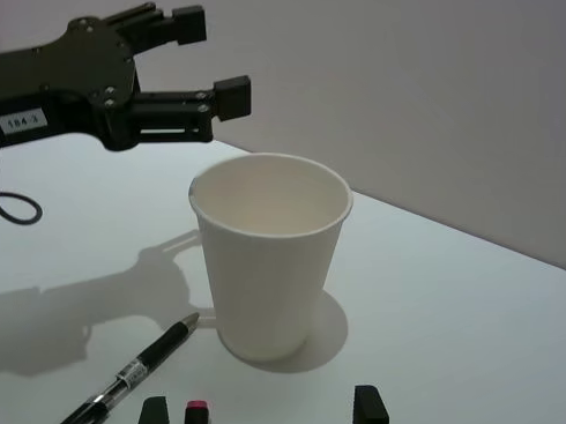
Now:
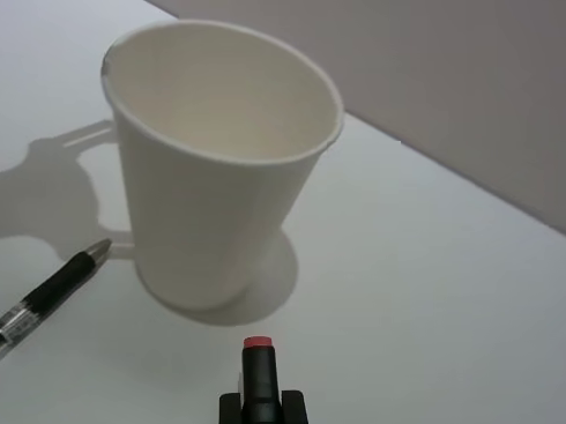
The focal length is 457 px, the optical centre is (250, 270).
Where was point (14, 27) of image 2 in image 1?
[126, 174]
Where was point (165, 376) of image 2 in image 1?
[242, 410]
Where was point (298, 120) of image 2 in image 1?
[326, 209]
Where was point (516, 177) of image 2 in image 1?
[543, 239]
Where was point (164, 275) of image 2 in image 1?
[238, 330]
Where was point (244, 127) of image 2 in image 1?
[290, 220]
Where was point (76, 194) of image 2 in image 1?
[173, 284]
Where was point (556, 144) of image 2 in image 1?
out of view
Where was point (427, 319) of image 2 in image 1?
[468, 363]
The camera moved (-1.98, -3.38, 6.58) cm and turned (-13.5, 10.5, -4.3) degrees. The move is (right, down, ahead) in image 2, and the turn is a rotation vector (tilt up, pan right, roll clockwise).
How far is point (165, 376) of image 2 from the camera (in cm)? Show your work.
Match in image 1: (242, 410)
Lens distortion: small
With the camera's turn undone = (242, 410) rotated by (13.5, -10.5, 4.3) degrees = (152, 296)
Parallax in y = 296 - 376 = -80 px
Pixels from centre = 296 - 270 = 26 px
Depth = (focal length × move down - pixels from centre × move ahead) / parallax = (457 × (-3.38) - 26 × 6.58) / (-80) = (-1544.66 - 171.08) / (-80) = -1715.74 / (-80) = 21.4 cm
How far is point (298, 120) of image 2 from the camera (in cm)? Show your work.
Match in image 1: (326, 209)
Lens distortion: small
With the camera's turn undone = (326, 209) rotated by (13.5, -10.5, 4.3) degrees = (252, 98)
Parallax in x = 252 - 298 = -46 px
Pixels from centre = 252 - 250 = 2 px
Depth = (focal length × move right - pixels from centre × move ahead) / parallax = (457 × (-1.98) - 2 × 6.58) / (-46) = (-904.86 - 13.16) / (-46) = -918.02 / (-46) = 20.0 cm
